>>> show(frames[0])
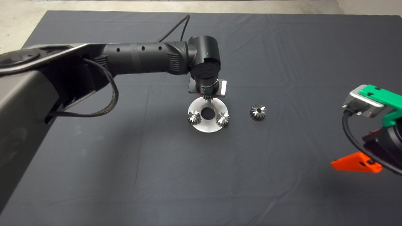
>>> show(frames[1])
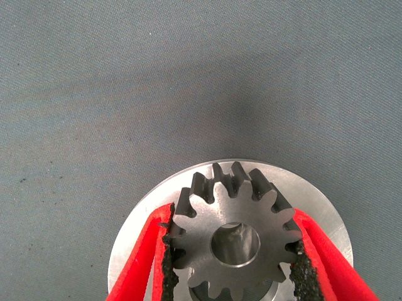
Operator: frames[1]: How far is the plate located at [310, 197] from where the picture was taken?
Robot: 13.8 centimeters
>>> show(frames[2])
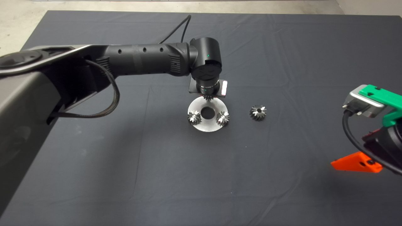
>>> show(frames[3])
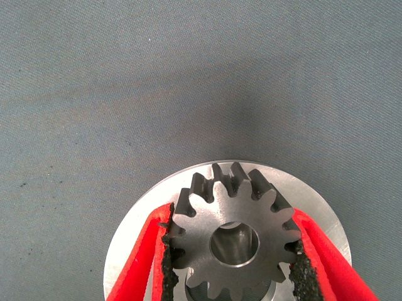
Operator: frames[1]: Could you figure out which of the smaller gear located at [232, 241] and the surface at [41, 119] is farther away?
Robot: the surface at [41, 119]
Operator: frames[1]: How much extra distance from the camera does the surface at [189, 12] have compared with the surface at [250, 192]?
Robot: 4.8 centimeters
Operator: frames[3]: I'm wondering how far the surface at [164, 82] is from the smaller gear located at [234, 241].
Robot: 8.6 centimeters
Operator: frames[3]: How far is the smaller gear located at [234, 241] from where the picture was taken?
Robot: 8.4 centimeters
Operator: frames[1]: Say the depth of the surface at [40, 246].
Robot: 13.6 centimeters
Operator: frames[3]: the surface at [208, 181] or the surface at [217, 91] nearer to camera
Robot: the surface at [208, 181]
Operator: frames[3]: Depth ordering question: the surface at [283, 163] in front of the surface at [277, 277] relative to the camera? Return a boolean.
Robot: false
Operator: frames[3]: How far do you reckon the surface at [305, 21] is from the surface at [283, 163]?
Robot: 7.6 centimeters
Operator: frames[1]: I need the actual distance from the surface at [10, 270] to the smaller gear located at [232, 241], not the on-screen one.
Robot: 13.6 centimeters
